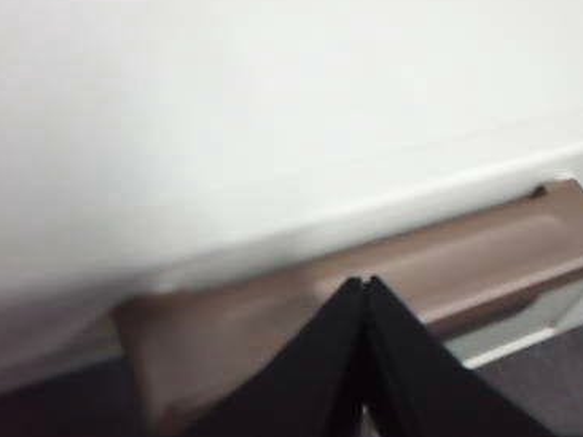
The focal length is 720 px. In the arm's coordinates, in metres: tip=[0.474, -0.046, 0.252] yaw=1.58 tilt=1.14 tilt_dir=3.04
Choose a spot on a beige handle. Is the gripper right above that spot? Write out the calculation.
Beige handle: at (469, 270)
Going straight down, the gripper lands at: (340, 395)
Offset right in the image ≈ 0.034 m
Offset up in the image ≈ 0.042 m
Image right, in the arm's axes = (cos(yaw), sin(yaw)) = (cos(1.58), sin(1.58)) = (-0.009, 1.000)
Image up, in the arm's axes = (-sin(yaw), cos(yaw)) = (-1.000, -0.009)
Move = offset right × image right + offset up × image up = 0.034 × (-0.009, 1.000) + 0.042 × (-1.000, -0.009) = (-0.042, 0.034) m
Target = tip + move = (0.474, -0.046) + (-0.042, 0.034) = (0.432, -0.012) m
Length of the move = √((-0.042)² + 0.034²) = 0.054 m
Lined up (within 0.02 m)? 0.054 ≥ 0.02, so no
